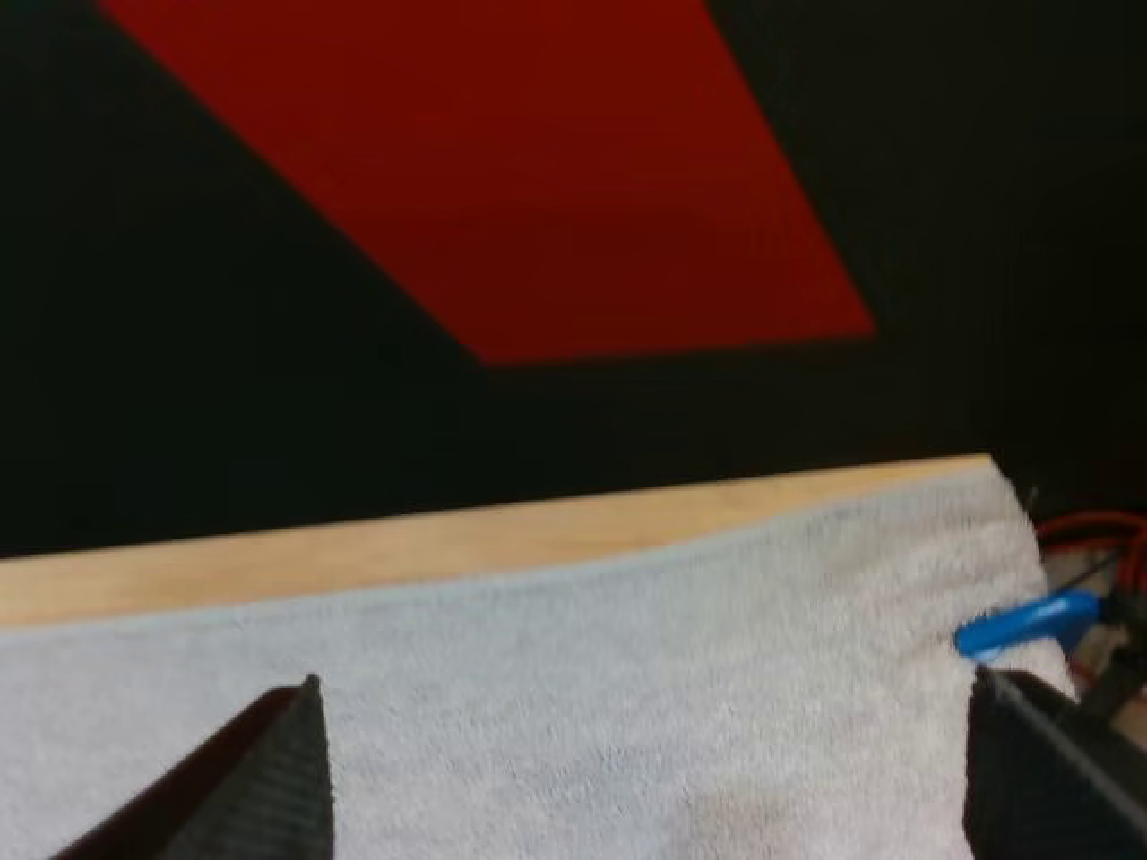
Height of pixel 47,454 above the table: 0.8 inches
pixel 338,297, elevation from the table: 3.8 inches
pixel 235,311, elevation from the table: 3.7 inches
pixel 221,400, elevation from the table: 1.7 inches
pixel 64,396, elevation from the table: 2.2 inches
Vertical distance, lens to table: 16.1 inches
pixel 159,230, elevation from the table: 5.5 inches
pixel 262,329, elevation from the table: 3.3 inches
